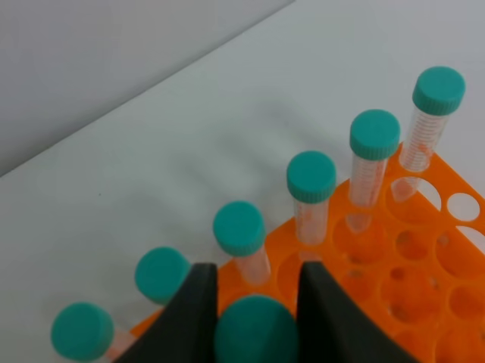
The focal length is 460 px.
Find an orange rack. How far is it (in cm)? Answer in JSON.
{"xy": [424, 280], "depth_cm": 25.0}
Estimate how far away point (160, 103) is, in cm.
39.2
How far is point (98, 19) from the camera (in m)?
0.333
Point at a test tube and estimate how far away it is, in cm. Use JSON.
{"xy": [255, 331], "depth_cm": 10.8}
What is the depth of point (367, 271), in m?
0.245
